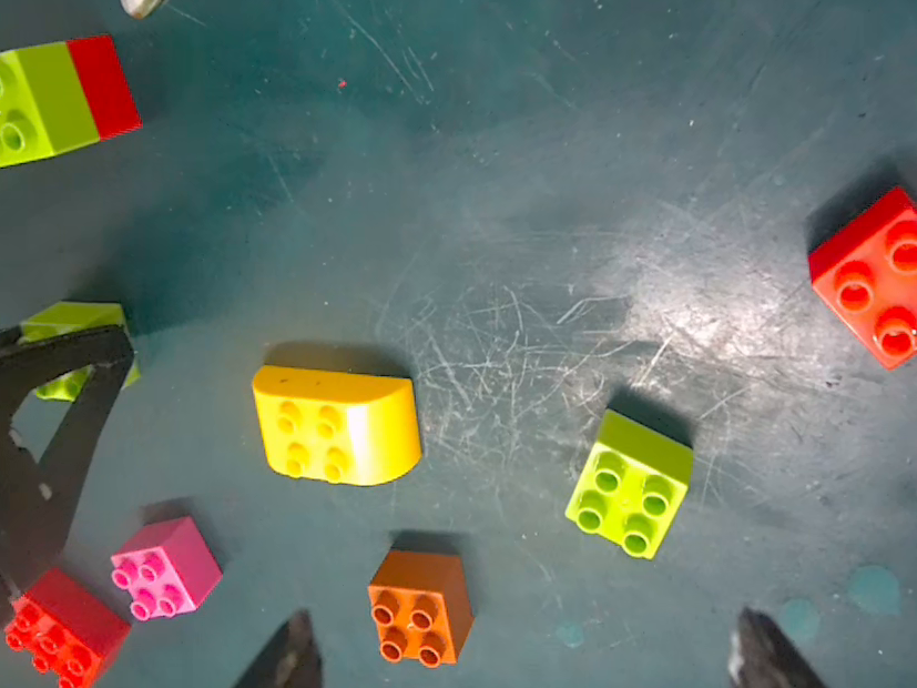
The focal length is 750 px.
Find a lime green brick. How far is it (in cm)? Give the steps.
Pixel: (633, 486)
Endpoints: (605, 539), (656, 433)
Span in the image = sqrt((656 - 605)^2 + (539 - 433)^2) = 118 px
True span ≈ 3.6 cm
Distance = focal length * true span / span in the image = 750 * 3.6 / 118 = 22.9 cm
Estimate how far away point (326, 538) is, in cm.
30.8
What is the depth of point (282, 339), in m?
0.28
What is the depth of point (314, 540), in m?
0.31
